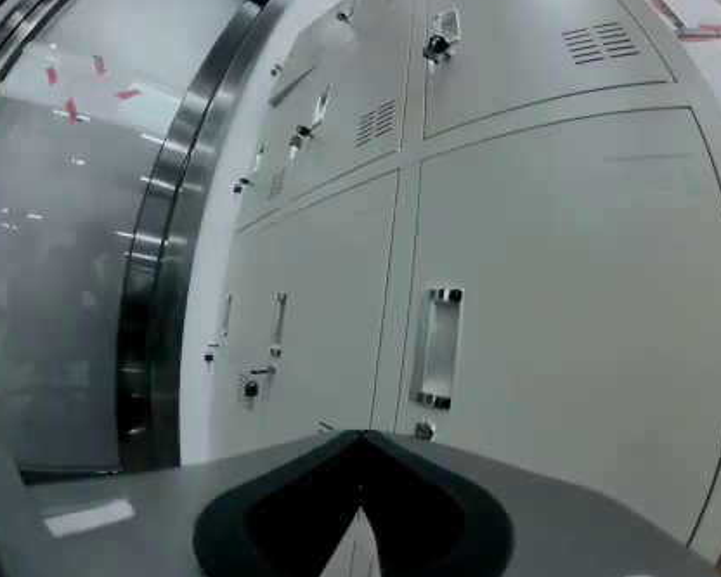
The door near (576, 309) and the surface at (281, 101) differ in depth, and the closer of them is the door near (576, 309).
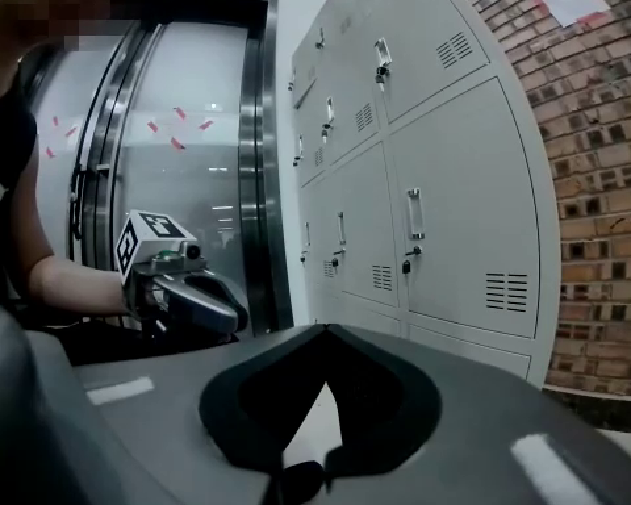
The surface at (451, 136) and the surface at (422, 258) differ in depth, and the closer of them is the surface at (451, 136).
